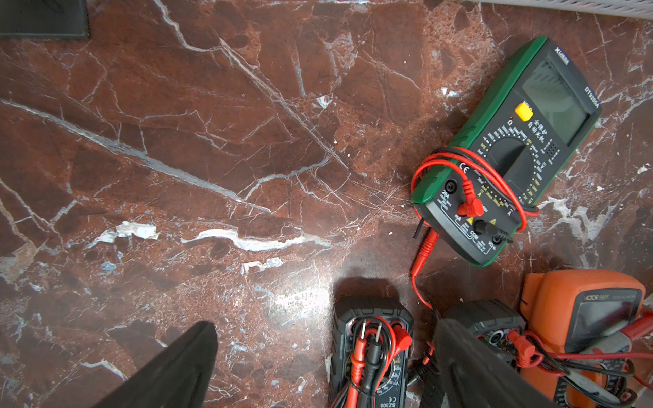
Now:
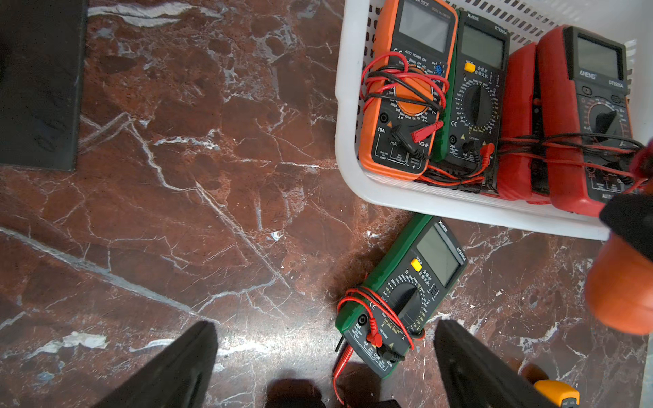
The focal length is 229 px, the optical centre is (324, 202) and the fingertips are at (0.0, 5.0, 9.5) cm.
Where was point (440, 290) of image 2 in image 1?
[561, 150]
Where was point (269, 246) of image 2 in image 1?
[316, 116]
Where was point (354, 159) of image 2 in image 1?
out of view
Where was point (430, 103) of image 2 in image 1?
out of view
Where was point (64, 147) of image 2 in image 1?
[72, 6]
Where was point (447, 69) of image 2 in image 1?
out of view
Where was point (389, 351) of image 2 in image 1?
[492, 226]
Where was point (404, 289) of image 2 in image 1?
[506, 148]
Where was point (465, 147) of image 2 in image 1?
out of view
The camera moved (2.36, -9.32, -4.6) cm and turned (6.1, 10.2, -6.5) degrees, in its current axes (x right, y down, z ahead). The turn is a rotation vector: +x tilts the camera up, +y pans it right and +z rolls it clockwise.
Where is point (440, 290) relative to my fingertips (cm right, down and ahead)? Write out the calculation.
Same point in image 1: (561, 150)
Lens distortion: small, but non-square pixels can throw off triangulation
Estimated depth ~ 26.5 cm
Right of the camera ~ 13.4 cm
Down from the camera ~ 9.5 cm
Offset = (right, down, depth) - fingertips = (13.4, 9.5, 26.5) - (0.0, 5.0, 9.5) = (13.4, 4.5, 17.0) cm
If I closed now, would that point be between the fingertips? no
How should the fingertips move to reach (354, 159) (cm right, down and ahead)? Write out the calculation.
Same point in image 1: out of view, so can't triangulate
Estimated depth ~ 15.3 cm
Right of the camera ~ 2.0 cm
Down from the camera ~ -2.7 cm
Offset = (right, down, depth) - fingertips = (2.0, -2.7, 15.3) - (0.0, 5.0, 9.5) = (2.0, -7.7, 5.8) cm
If I closed now, would that point be between the fingertips? no
